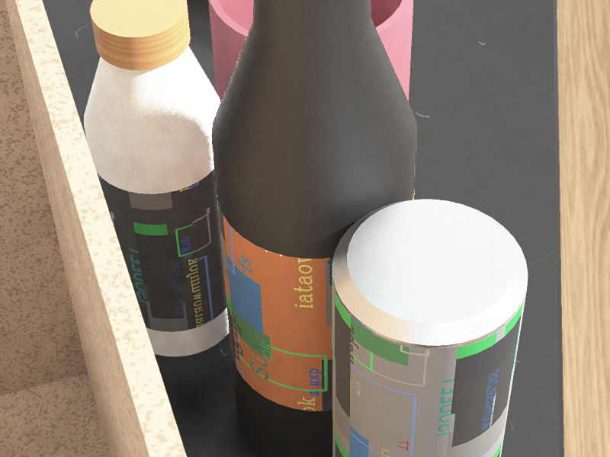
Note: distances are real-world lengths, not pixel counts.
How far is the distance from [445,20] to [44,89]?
0.391m

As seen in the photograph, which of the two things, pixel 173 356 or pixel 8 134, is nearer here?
pixel 8 134

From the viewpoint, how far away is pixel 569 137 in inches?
74.27

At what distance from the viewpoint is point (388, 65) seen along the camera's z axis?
0.377 metres

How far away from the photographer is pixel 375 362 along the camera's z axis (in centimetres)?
36.4

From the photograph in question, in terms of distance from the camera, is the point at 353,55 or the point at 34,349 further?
the point at 34,349

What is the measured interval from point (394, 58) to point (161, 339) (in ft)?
0.444

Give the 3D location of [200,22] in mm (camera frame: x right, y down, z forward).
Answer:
(-50, -99, 653)

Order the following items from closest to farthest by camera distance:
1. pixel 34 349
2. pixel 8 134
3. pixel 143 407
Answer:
pixel 143 407, pixel 8 134, pixel 34 349

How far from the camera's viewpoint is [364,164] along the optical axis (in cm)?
37.5

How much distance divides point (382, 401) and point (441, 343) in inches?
1.28

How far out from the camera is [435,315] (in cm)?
35.3

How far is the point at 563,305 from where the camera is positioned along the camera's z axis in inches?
66.14

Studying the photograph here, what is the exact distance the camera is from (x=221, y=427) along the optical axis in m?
0.492

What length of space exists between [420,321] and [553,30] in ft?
1.073

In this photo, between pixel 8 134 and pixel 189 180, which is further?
pixel 189 180

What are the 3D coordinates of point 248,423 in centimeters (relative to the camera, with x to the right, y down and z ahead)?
(-2.0, 6.8, 47.6)

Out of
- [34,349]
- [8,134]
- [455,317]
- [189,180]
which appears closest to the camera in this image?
[455,317]

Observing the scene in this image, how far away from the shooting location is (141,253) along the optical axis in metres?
0.474

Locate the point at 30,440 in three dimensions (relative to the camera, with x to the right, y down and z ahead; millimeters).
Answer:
(-98, 76, 486)

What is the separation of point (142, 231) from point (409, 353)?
0.141 m

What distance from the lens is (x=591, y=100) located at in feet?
6.356

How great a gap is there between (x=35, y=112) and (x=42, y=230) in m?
0.093
